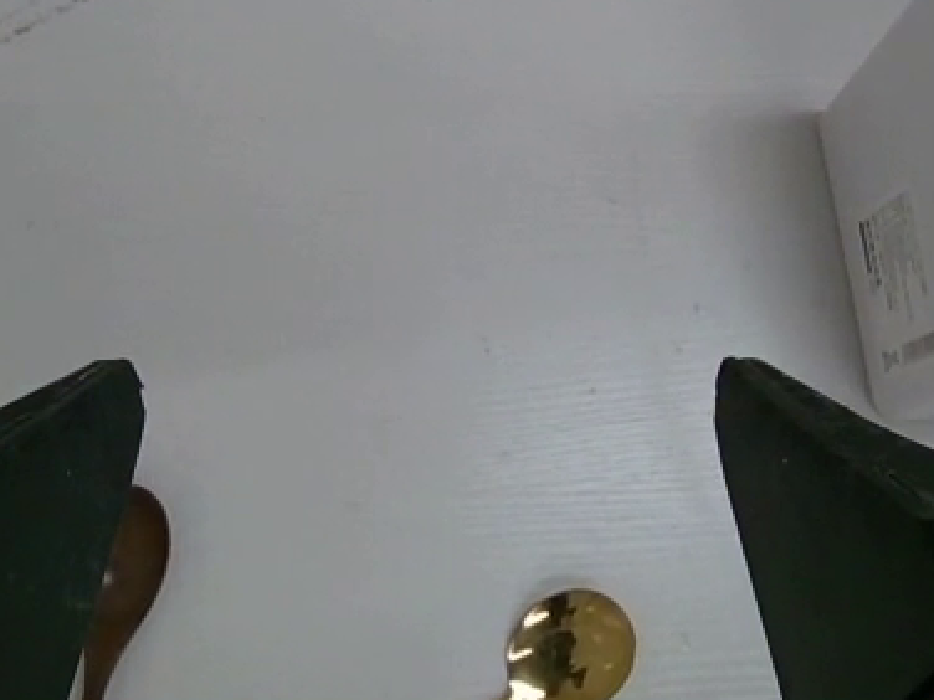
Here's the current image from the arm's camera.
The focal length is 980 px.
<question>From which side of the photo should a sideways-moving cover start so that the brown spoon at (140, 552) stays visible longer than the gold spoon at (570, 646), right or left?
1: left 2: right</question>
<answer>2</answer>
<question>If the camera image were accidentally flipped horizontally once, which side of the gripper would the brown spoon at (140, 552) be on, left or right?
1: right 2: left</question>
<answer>1</answer>
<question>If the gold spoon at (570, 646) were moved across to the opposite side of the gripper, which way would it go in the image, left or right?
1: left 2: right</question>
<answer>1</answer>
